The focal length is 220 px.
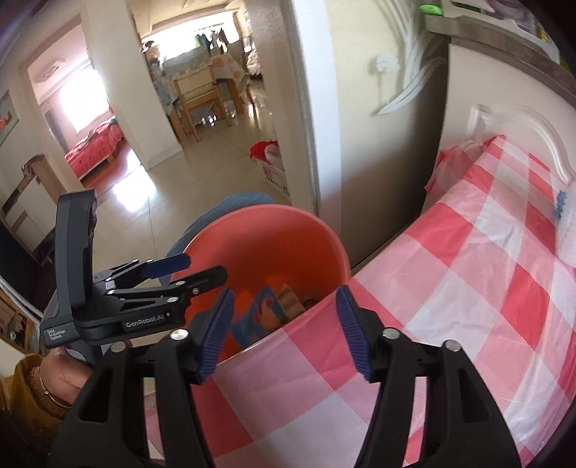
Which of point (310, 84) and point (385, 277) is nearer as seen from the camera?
point (385, 277)

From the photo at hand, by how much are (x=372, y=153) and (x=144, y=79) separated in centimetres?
203.7

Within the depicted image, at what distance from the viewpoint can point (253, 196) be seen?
38.2 centimetres

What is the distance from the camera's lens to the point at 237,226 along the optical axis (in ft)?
1.01

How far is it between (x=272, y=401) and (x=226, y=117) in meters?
2.47

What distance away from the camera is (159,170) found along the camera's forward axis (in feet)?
5.73

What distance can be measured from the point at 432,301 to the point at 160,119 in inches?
89.24

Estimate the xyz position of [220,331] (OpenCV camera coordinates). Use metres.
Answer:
(-0.030, 0.044, 0.091)

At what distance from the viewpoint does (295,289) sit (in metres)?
0.42

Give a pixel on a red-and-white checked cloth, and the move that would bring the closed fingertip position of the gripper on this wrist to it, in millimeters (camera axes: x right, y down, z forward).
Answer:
(450, 287), offset (112, 0, -13)

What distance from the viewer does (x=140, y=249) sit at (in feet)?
3.61

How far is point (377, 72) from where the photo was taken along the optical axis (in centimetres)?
29.8

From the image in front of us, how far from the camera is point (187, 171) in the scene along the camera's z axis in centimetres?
156.4

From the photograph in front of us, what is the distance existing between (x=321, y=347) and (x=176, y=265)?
17.6 cm

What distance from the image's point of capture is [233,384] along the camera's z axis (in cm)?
11.0

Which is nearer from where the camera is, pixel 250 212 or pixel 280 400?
pixel 280 400

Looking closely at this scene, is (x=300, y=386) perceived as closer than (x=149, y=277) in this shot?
Yes

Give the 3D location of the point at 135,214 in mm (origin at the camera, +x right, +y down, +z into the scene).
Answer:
(-1109, -149, 1355)
